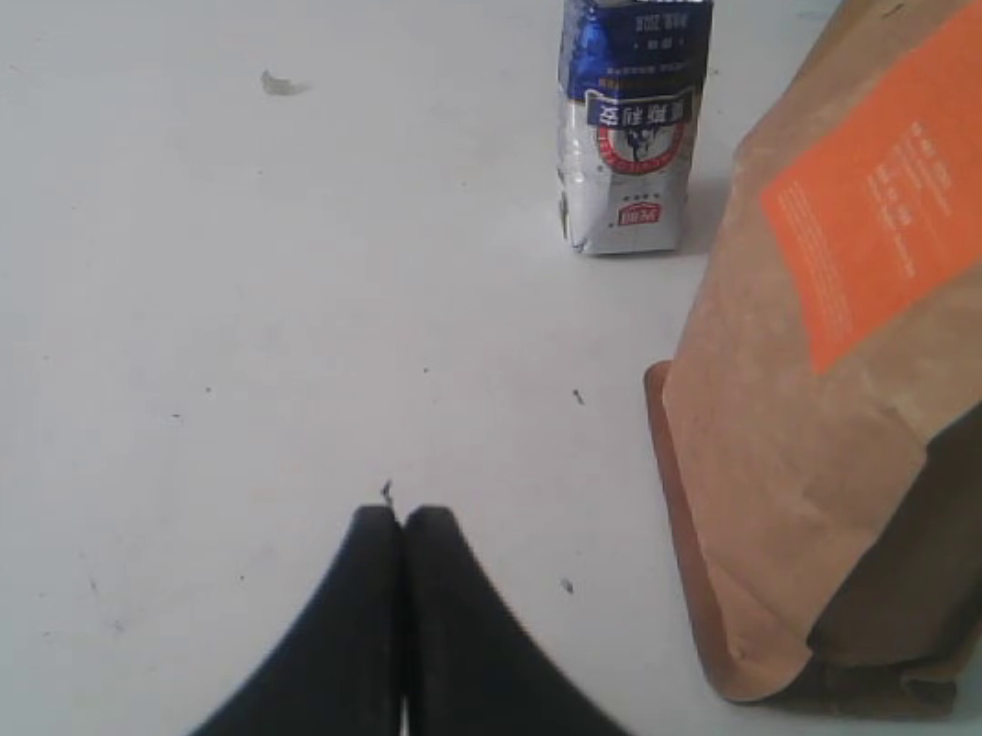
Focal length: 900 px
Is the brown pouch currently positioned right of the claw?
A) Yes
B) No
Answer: A)
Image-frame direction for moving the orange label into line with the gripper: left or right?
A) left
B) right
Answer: A)
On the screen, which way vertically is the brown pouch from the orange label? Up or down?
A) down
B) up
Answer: A)
